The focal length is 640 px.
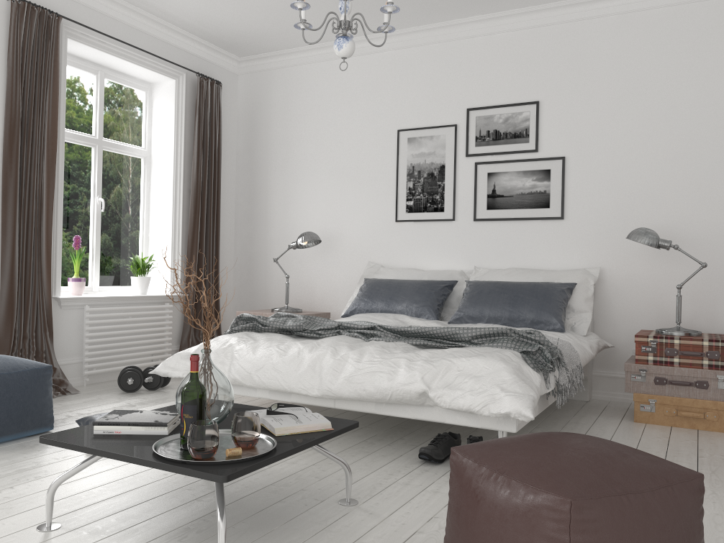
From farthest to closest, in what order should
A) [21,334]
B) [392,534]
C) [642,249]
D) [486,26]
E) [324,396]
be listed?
[486,26] > [642,249] > [21,334] > [324,396] > [392,534]

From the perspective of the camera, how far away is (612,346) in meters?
4.57

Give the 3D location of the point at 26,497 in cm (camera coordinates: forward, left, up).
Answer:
(246, 129, -87)

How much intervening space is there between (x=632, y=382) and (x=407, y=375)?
185 cm

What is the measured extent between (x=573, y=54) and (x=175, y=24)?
11.0ft

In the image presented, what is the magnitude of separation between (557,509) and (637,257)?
358cm

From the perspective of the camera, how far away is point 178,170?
227 inches

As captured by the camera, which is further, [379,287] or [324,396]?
[379,287]

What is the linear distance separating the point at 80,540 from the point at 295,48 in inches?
195

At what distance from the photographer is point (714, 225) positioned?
4468mm

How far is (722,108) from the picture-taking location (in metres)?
4.46

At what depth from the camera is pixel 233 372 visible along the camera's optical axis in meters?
3.45

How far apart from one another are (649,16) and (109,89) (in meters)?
4.37

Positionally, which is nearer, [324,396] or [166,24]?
[324,396]

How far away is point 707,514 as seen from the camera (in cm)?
245

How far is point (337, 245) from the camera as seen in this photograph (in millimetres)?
5889

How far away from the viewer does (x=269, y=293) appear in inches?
246

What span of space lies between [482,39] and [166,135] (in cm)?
290

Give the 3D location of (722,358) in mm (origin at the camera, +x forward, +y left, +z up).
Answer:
(3816, -2157, -520)

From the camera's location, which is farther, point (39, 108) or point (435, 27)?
point (435, 27)

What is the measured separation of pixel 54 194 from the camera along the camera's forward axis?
4.65m

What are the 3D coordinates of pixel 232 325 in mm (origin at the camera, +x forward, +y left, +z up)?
(4024, 819, -340)

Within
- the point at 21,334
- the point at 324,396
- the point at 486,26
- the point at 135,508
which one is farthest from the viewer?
the point at 486,26
